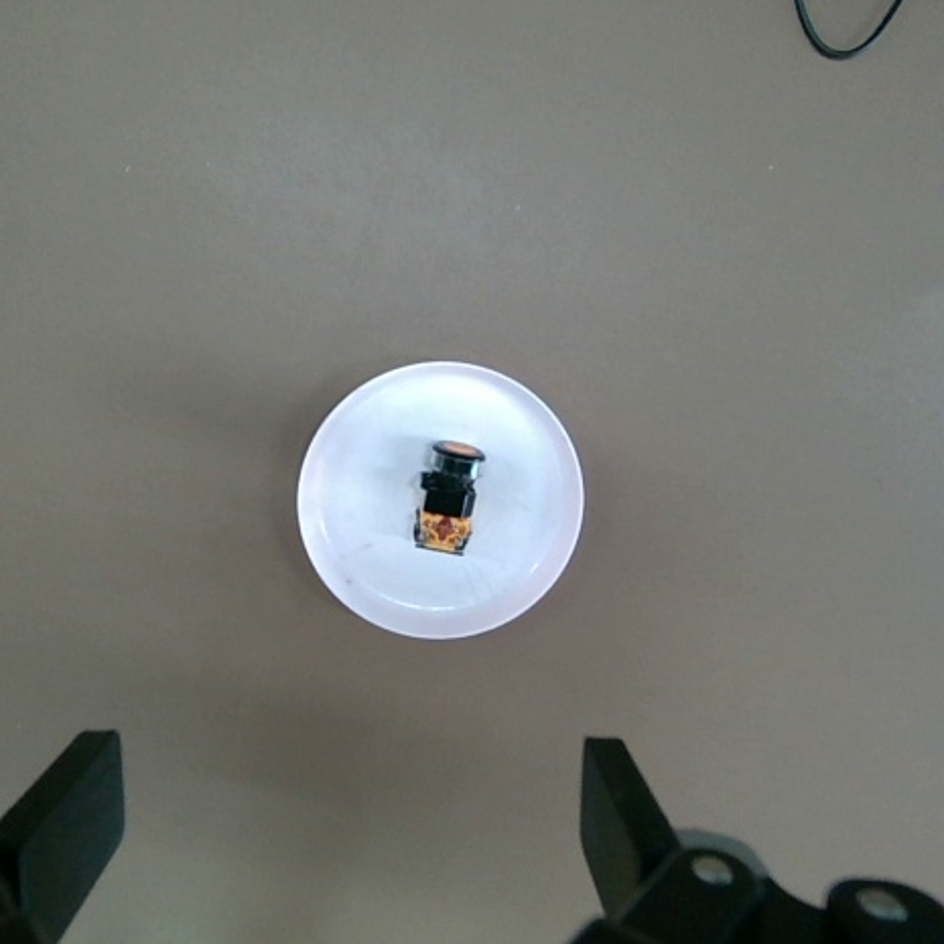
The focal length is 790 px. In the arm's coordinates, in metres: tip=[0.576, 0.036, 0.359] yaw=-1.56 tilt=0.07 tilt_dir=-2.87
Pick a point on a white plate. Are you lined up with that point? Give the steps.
White plate: pixel (368, 455)
Where the gripper would land: (378, 459)
Gap right in the image ≈ -0.007 m
Gap up in the image ≈ 0.003 m
Image right, in the arm's axes = (cos(yaw), sin(yaw)) = (cos(-1.56), sin(-1.56)) = (0.011, -1.000)
Image up, in the arm's axes = (-sin(yaw), cos(yaw)) = (1.000, 0.011)
Move = gap right × image right + gap up × image up = -0.007 × (0.011, -1.000) + 0.003 × (1.000, 0.011) = (0.003, 0.007) m
New position = tip + move = (0.576, 0.036) + (0.003, 0.007) = (0.579, 0.043) m
Distance to move = √(0.003² + 0.007²) = 0.008 m
Lined up (within 0.02 m)? 0.008 < 0.02, so yes
